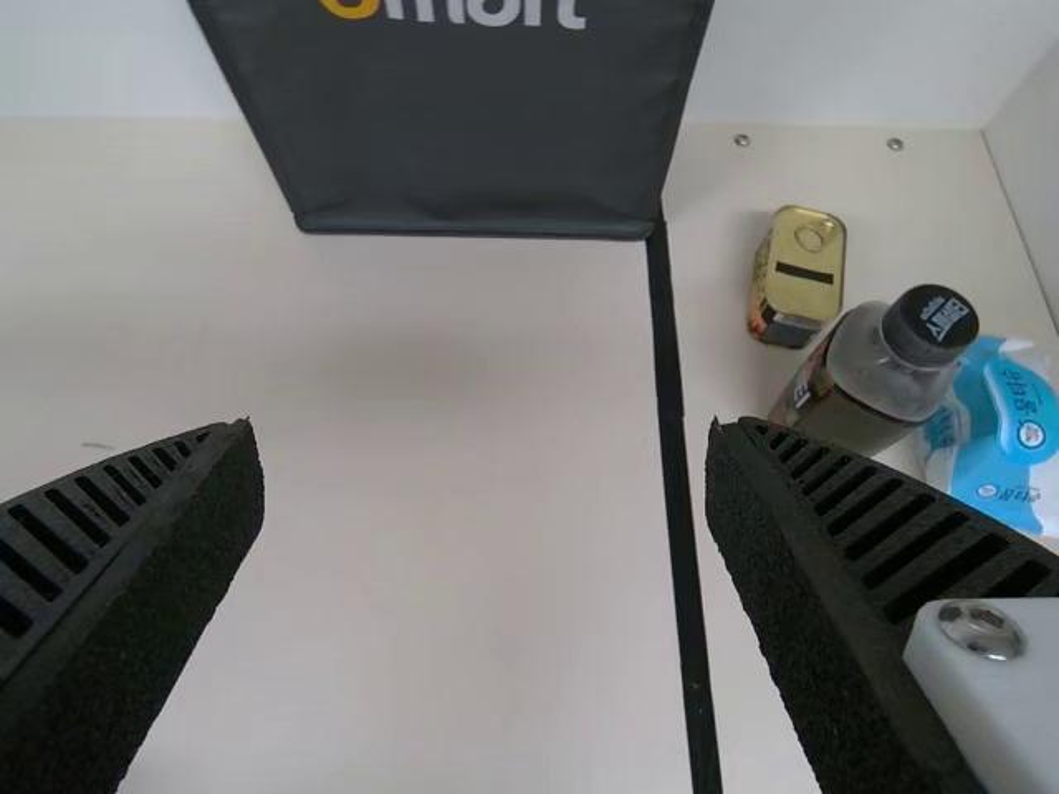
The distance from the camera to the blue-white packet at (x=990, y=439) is 0.409 metres.
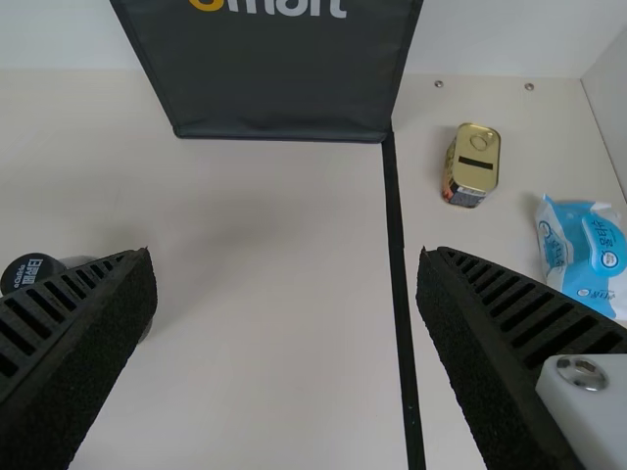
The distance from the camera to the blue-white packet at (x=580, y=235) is 0.422 metres.
